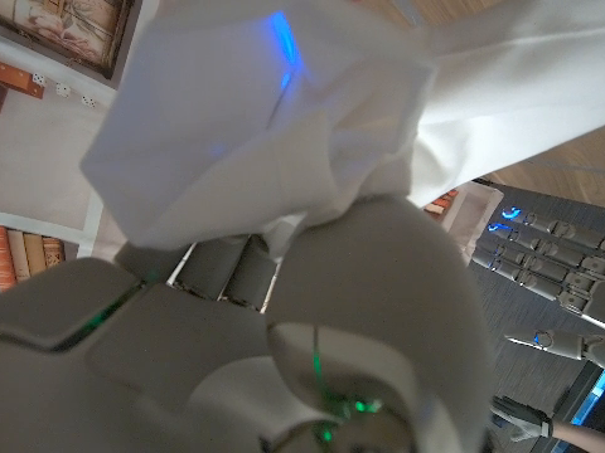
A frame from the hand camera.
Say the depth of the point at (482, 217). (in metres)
Around 0.907 metres
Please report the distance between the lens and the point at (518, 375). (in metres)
Around 1.693 metres
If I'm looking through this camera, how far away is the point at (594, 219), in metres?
Around 1.566 metres
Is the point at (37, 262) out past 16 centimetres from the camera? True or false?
True
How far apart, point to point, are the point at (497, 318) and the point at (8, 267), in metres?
Around 2.201 metres
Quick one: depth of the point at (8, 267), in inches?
Around 14.7 inches
